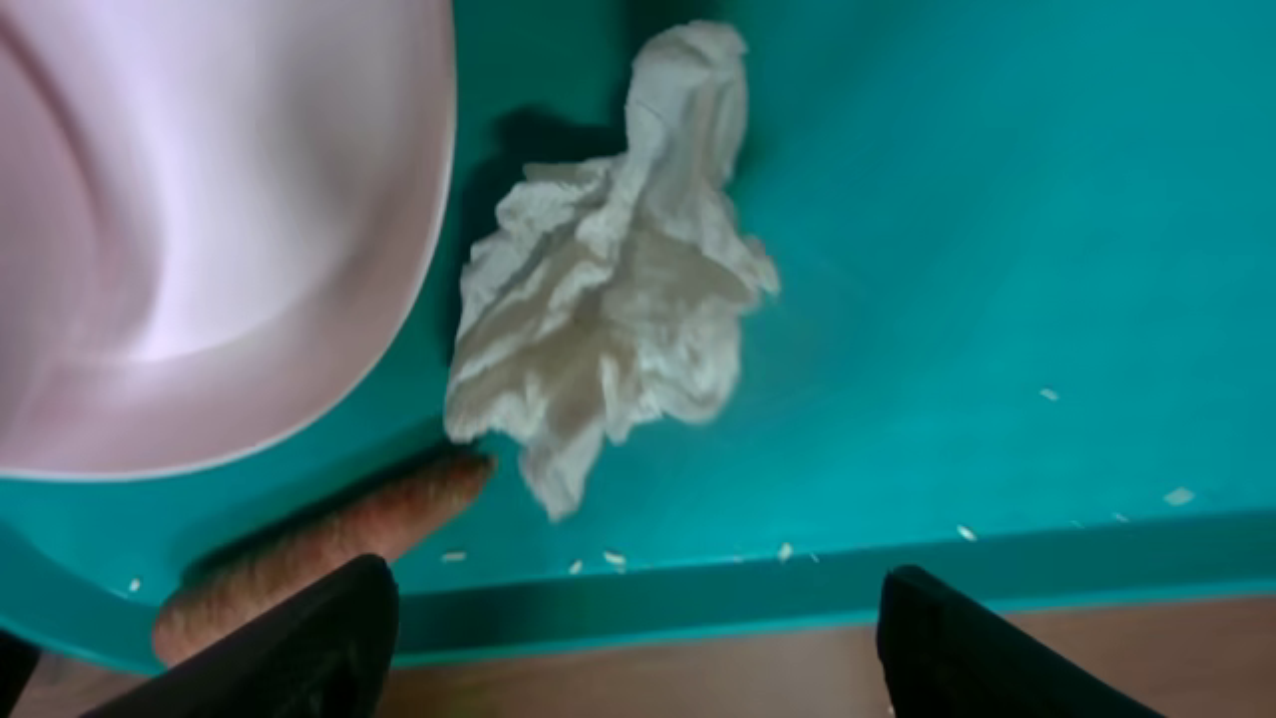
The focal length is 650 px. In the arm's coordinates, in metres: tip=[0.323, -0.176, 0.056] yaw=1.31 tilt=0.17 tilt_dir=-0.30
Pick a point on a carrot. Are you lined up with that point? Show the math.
Carrot: at (395, 515)
Going straight down, the gripper lands at: (637, 432)
Gap right in the picture ≈ -0.058 m
Gap up in the picture ≈ -0.038 m
Picture right, in the arm's axes = (cos(yaw), sin(yaw)) = (cos(1.31), sin(1.31)) = (0.258, 0.966)
Picture up, in the arm's axes = (-sin(yaw), cos(yaw)) = (-0.966, 0.258)
Move = gap right × picture right + gap up × picture up = -0.058 × (0.258, 0.966) + (-0.038) × (-0.966, 0.258) = (0.022, -0.066) m
New position = tip + move = (0.323, -0.176) + (0.022, -0.066) = (0.345, -0.242) m
Length of the move = √(0.022² + (-0.066)²) = 0.070 m
Lined up (within 0.02 m)? 0.070 ≥ 0.02, so no
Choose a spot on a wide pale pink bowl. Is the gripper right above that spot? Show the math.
Wide pale pink bowl: at (148, 407)
Going straight down, the gripper lands at: (637, 432)
Gap right in the picture ≈ -0.110 m
Gap up in the picture ≈ -0.011 m (as if seen from straight overhead; perspective puts the point's pixel above the landing spot)
Picture right, in the arm's axes = (cos(yaw), sin(yaw)) = (cos(1.31), sin(1.31)) = (0.258, 0.966)
Picture up, in the arm's axes = (-sin(yaw), cos(yaw)) = (-0.966, 0.258)
Move = gap right × picture right + gap up × picture up = -0.110 × (0.258, 0.966) + (-0.011) × (-0.966, 0.258) = (-0.018, -0.109) m
New position = tip + move = (0.323, -0.176) + (-0.018, -0.109) = (0.305, -0.285) m
Length of the move = √((-0.018)² + (-0.109)²) = 0.110 m
Lined up (within 0.02 m)? 0.110 ≥ 0.02, so no
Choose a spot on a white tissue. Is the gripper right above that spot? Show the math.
White tissue: at (613, 280)
Going straight down, the gripper lands at: (637, 432)
Gap right in the picture ≈ -0.005 m
Gap up in the picture ≈ 0.029 m
Picture right, in the arm's axes = (cos(yaw), sin(yaw)) = (cos(1.31), sin(1.31)) = (0.258, 0.966)
Picture up, in the arm's axes = (-sin(yaw), cos(yaw)) = (-0.966, 0.258)
Move = gap right × picture right + gap up × picture up = -0.005 × (0.258, 0.966) + 0.029 × (-0.966, 0.258) = (-0.029, 0.003) m
New position = tip + move = (0.323, -0.176) + (-0.029, 0.003) = (0.294, -0.173) m
Length of the move = √((-0.029)² + 0.003²) = 0.029 m
Lined up (within 0.02 m)? 0.029 ≥ 0.02, so no
